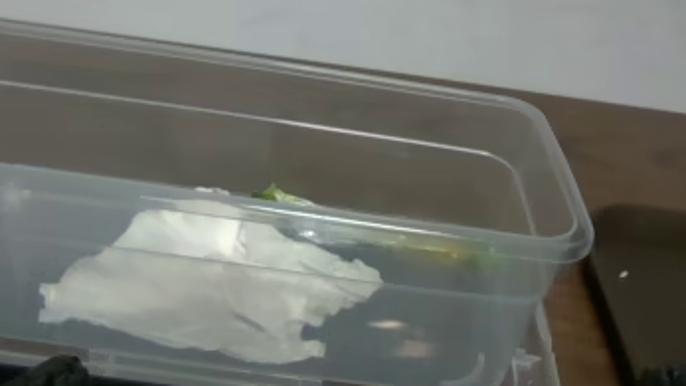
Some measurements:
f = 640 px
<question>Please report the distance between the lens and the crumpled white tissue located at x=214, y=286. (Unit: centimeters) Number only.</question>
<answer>26.9</answer>
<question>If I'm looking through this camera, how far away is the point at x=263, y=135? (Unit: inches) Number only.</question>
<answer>14.2</answer>
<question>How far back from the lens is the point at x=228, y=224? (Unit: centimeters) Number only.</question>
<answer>24.3</answer>
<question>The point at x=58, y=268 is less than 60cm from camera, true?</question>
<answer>yes</answer>
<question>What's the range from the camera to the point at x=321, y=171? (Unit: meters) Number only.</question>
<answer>0.370</answer>
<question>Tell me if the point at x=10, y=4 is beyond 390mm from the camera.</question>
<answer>yes</answer>
